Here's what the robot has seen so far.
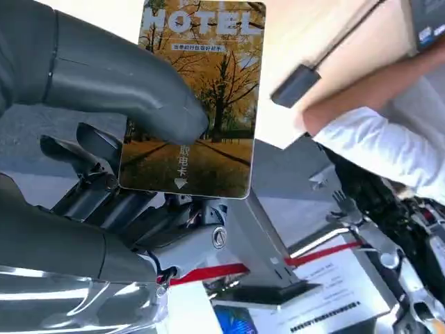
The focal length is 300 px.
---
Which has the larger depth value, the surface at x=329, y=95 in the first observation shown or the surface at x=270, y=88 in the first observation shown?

the surface at x=329, y=95 in the first observation shown

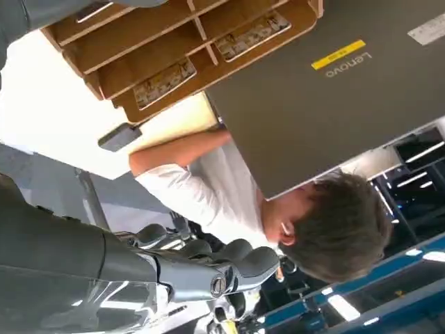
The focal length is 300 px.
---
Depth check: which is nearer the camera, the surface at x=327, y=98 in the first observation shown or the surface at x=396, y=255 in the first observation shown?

the surface at x=327, y=98 in the first observation shown

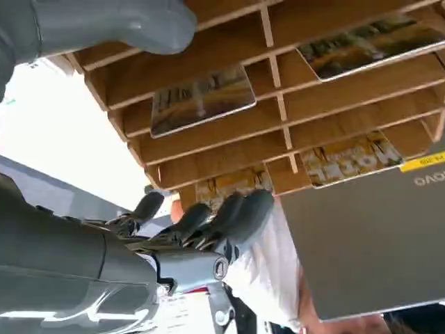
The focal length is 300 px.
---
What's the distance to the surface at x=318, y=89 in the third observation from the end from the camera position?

roughly 527 mm

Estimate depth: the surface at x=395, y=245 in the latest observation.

roughly 316 mm

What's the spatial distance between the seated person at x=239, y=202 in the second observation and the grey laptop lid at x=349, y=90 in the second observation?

roughly 380 mm

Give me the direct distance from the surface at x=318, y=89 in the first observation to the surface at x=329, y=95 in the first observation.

roughly 45 mm

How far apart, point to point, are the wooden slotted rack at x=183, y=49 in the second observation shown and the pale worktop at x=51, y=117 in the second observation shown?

roughly 279 mm

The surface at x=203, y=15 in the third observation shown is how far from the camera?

roughly 147 mm

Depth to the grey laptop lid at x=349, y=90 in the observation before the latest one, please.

roughly 383 mm

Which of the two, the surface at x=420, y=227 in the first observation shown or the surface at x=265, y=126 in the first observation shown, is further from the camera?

the surface at x=420, y=227 in the first observation shown

